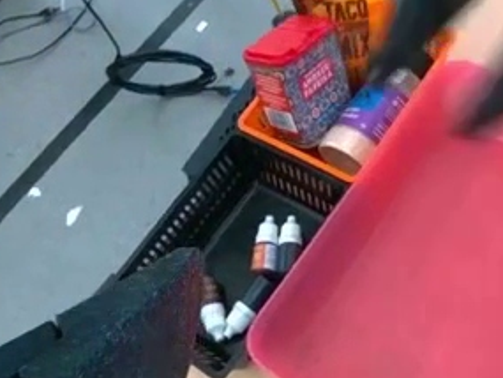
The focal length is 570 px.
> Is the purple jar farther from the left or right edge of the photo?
Left.
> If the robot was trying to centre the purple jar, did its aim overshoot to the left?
Yes.
